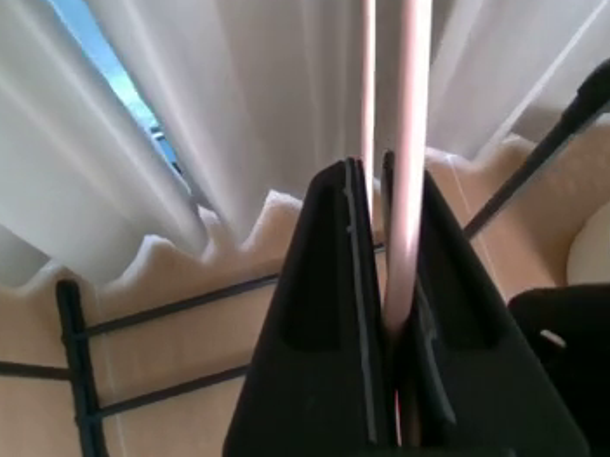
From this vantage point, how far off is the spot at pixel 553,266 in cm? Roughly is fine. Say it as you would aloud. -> One hundred twenty-four centimetres
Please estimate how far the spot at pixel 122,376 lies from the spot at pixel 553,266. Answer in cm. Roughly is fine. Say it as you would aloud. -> Ninety-five centimetres
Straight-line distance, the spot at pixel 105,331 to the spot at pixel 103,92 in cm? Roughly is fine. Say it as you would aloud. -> Seventy-three centimetres
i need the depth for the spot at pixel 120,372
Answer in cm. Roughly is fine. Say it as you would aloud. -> One hundred twenty centimetres
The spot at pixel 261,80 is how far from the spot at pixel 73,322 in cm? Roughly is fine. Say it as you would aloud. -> Seventy-three centimetres
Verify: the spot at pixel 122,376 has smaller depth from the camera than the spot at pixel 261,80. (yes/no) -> No
